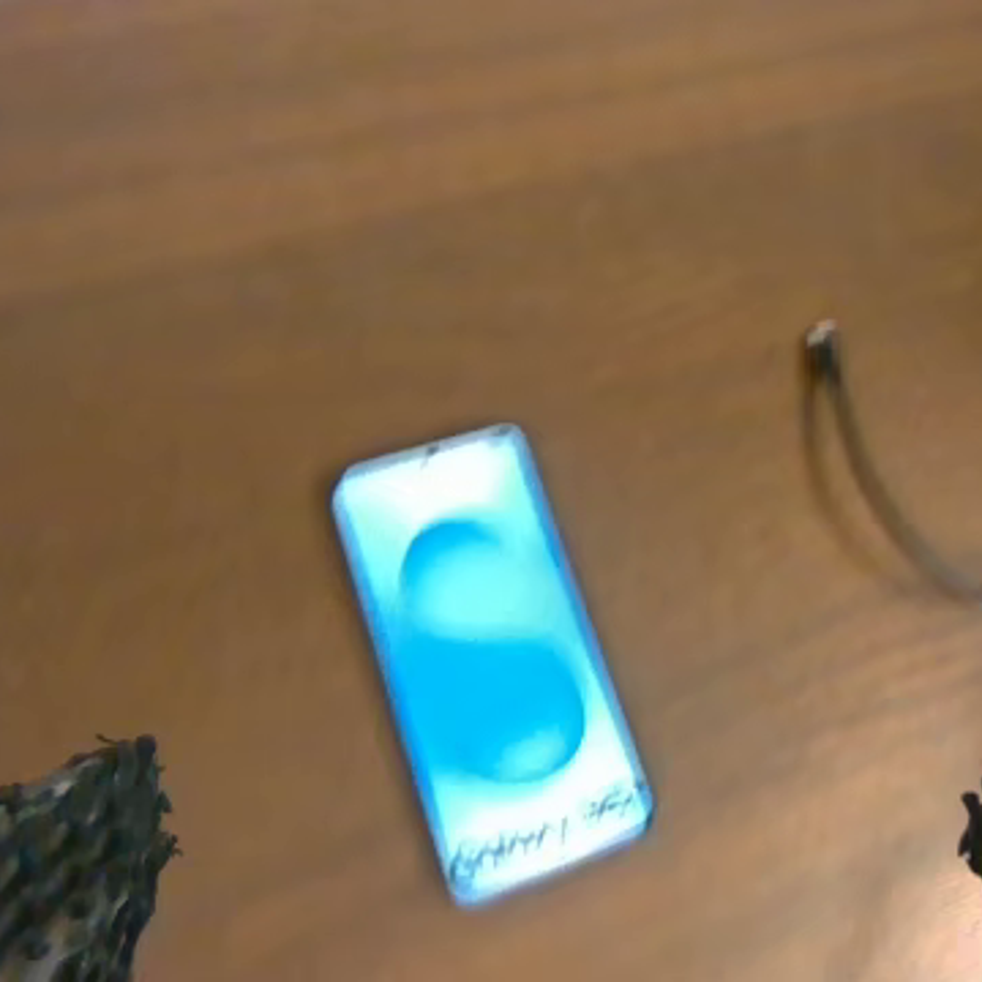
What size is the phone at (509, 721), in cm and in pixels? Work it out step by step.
Real size ≈ 16.0 cm
Endpoints: (419, 449), (558, 869)
Size in pixels = √((558 − 419)² + (869 − 449)²) = 442 px
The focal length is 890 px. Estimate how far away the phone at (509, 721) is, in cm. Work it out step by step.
Depth = focal length × real size / size in pixels = 890 × 16.0 / 442 = 32.2 cm
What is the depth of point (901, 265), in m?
0.421
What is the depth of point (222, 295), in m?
0.355
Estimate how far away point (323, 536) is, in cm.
33.2
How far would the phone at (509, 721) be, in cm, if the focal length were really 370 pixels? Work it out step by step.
Depth = focal length × real size / size in pixels = 370 × 16.0 / 442 = 13.4 cm
